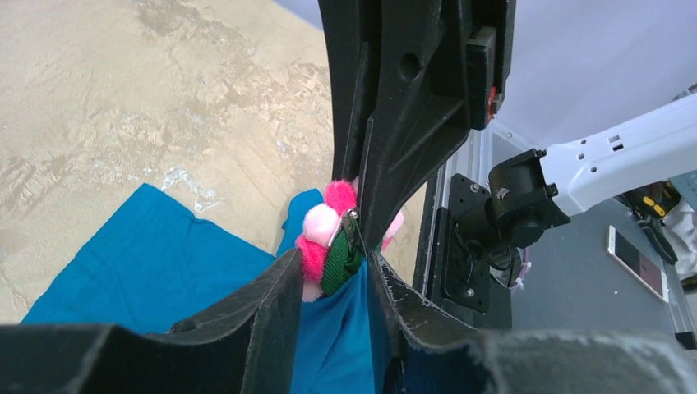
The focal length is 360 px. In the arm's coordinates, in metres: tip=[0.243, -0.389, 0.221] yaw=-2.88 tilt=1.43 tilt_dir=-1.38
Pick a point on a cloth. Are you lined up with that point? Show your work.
Cloth: at (160, 263)
Going straight down, the gripper lands at: (335, 257)
Offset right in the image ≈ -0.080 m
Offset up in the image ≈ 0.059 m
Image right, in the arm's axes = (cos(yaw), sin(yaw)) = (cos(-2.88), sin(-2.88)) = (-0.966, -0.259)
Image up, in the arm's axes = (-sin(yaw), cos(yaw)) = (0.259, -0.966)
Move = offset right · image right + offset up · image up = -0.080 · (-0.966, -0.259) + 0.059 · (0.259, -0.966) = (0.093, -0.036) m
New position = tip + move = (0.243, -0.389) + (0.093, -0.036) = (0.336, -0.425) m
Distance to move = √(0.093² + (-0.036)²) = 0.100 m
Lined up (within 0.02 m)? 0.100 ≥ 0.02, so no
